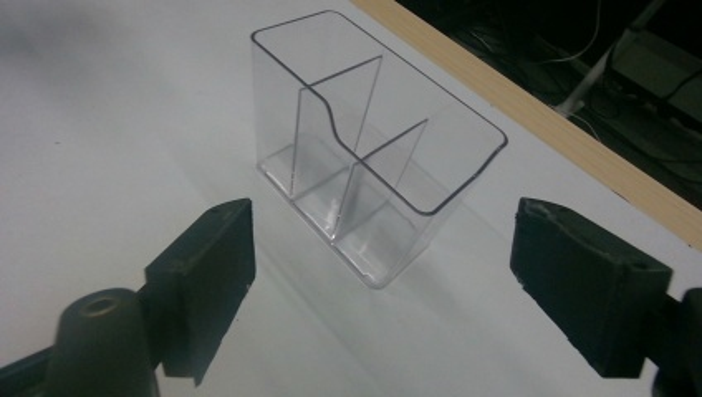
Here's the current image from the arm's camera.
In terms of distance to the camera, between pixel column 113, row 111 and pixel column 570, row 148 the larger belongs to pixel column 570, row 148.
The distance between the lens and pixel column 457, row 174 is 0.197 m.
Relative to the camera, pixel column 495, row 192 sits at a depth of 0.289 m.
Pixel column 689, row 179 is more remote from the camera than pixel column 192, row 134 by 1.137 m.
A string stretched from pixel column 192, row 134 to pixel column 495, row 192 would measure 0.239 m.
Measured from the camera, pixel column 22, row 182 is 0.220 m away.
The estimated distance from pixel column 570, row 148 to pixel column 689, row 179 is 1.516 m.
